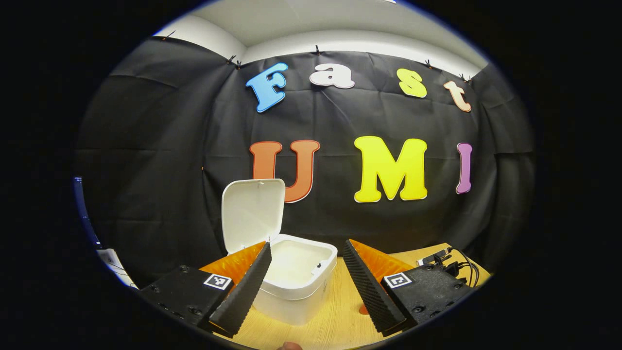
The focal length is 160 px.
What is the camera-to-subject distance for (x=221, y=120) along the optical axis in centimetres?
67.0

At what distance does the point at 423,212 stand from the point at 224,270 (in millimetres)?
759

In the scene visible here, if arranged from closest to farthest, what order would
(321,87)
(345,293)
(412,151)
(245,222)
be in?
(245,222) → (345,293) → (412,151) → (321,87)

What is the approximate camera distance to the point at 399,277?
60mm

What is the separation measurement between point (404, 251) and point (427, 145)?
59.1 cm

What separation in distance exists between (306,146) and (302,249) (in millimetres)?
457

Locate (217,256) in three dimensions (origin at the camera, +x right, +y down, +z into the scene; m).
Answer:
(-0.512, 0.492, 0.651)

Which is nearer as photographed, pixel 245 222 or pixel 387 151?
pixel 245 222

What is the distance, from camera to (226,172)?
25.53 inches

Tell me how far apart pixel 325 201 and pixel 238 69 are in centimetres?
111.4

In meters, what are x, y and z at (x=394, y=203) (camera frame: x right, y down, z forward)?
(0.358, 0.119, 0.579)

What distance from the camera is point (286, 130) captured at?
0.661m

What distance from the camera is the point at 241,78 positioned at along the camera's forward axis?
0.716 m

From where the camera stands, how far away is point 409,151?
0.570 metres

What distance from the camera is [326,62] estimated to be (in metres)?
0.658

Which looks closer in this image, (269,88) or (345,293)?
(345,293)

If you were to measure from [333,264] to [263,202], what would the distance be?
0.231 m

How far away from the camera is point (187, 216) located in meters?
0.566

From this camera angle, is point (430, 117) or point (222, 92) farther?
point (222, 92)

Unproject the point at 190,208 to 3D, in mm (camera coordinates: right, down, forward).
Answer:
(-589, 167, 589)

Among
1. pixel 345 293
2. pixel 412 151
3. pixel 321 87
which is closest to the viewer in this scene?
pixel 345 293

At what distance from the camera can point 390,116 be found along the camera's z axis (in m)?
0.598

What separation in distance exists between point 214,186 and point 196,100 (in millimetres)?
557
